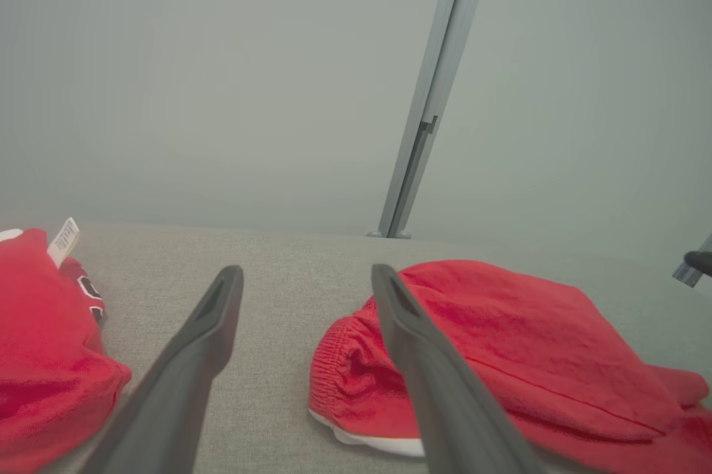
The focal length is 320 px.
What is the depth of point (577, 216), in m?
0.79
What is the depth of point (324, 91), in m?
0.58
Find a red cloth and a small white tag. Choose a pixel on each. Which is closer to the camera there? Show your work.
Red cloth: at (607, 409), depth ≈ 18.2 cm
Small white tag: at (65, 239), depth ≈ 22.3 cm
Compare the depths: 18.2 < 22.3
Answer: red cloth
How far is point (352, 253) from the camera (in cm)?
38.4
